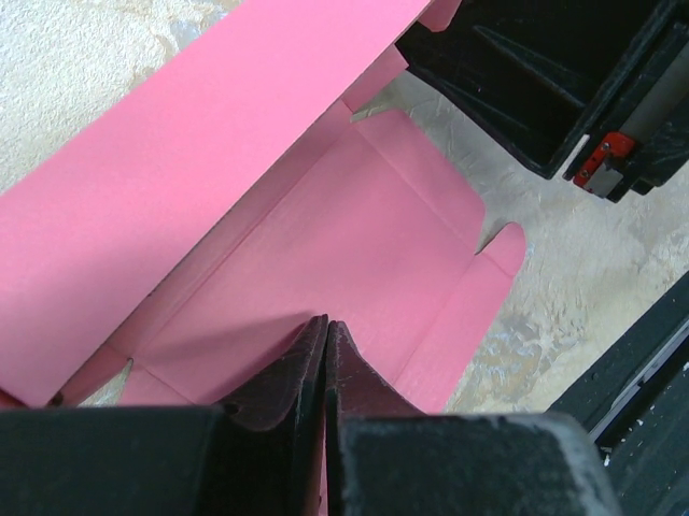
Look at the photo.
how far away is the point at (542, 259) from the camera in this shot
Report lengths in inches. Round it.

8

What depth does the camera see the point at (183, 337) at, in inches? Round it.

5

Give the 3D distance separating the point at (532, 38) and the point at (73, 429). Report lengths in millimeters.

147

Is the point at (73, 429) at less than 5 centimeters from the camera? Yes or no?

Yes

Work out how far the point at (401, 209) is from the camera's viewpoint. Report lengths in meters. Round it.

0.17

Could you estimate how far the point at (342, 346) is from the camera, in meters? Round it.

0.11

